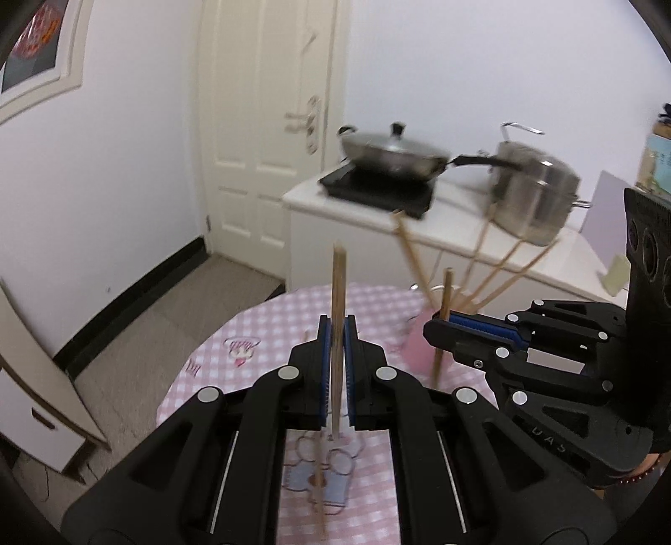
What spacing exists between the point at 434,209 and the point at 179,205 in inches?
57.17

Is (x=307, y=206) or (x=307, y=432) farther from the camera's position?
(x=307, y=206)

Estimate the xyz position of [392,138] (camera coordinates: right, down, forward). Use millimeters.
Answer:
(157, -341, 673)

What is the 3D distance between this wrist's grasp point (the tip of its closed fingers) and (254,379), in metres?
0.241

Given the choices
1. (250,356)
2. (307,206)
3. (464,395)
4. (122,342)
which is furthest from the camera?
(122,342)

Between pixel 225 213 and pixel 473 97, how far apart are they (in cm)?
140.8

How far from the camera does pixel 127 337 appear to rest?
101.4 cm

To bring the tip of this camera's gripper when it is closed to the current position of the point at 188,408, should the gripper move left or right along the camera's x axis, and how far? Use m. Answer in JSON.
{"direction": "left", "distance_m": 0.043}

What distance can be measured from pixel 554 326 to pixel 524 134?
0.919 m

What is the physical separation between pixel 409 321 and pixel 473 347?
1.027ft

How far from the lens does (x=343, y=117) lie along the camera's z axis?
91.5 centimetres

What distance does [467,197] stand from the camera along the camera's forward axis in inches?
30.76

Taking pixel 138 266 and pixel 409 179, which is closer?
pixel 409 179

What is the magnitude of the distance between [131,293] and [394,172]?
5.013 feet

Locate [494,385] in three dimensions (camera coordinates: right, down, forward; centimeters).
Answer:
(6.9, 5.6, 8.8)

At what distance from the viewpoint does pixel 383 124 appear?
87.3 cm

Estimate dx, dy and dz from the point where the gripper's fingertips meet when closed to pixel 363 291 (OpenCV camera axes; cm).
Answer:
(4.7, 2.6, 33.6)

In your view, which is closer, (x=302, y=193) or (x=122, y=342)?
(x=302, y=193)

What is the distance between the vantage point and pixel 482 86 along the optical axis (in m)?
0.648

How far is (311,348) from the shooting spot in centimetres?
9.5

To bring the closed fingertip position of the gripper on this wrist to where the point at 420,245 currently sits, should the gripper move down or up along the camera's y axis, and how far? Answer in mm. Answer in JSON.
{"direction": "up", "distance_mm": 62}

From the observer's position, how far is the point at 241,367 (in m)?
0.317

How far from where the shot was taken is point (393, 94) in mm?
797

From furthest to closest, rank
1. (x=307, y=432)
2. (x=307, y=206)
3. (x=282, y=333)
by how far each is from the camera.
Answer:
(x=307, y=206), (x=282, y=333), (x=307, y=432)

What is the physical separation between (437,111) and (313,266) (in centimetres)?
69.2

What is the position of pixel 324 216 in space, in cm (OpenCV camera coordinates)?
(-3.1, -9.9, 60.1)

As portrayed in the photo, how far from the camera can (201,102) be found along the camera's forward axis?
43.30 inches
